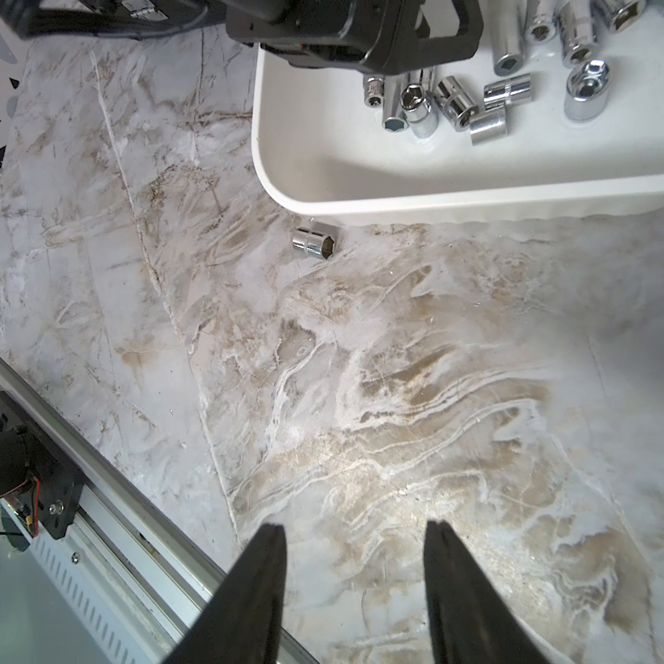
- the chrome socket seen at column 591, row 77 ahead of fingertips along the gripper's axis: 6.2 inches
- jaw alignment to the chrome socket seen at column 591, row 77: Right: 4.6 inches; up: 4.3 inches
